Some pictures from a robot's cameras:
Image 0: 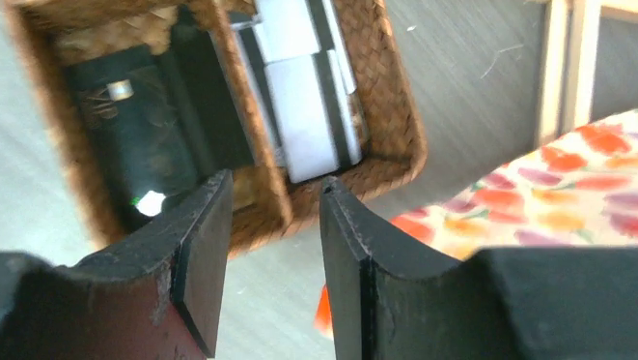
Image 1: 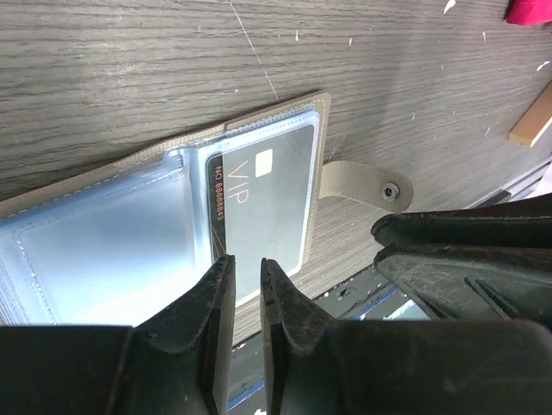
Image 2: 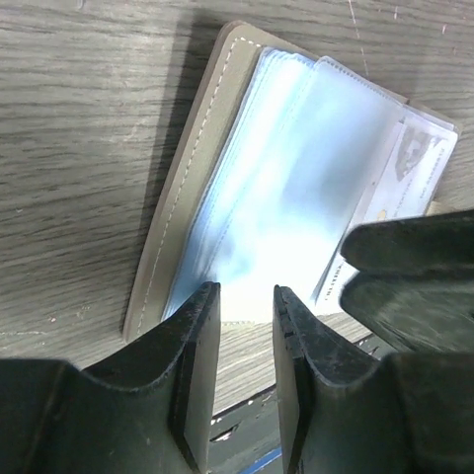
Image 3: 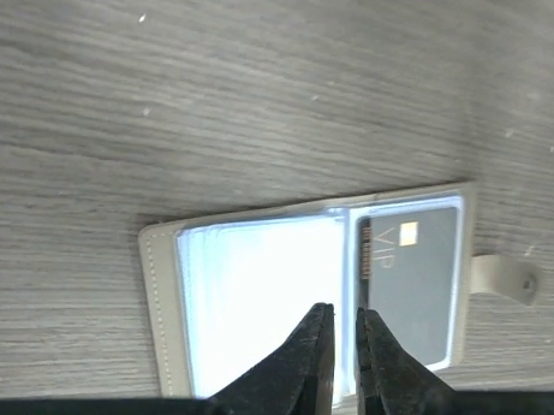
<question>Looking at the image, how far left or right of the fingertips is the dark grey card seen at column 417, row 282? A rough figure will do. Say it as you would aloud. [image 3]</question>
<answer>right by four centimetres</answer>
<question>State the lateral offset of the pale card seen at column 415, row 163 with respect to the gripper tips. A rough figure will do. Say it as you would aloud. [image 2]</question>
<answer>right by seven centimetres</answer>
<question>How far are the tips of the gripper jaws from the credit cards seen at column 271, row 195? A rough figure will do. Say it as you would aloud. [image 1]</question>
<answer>four centimetres</answer>
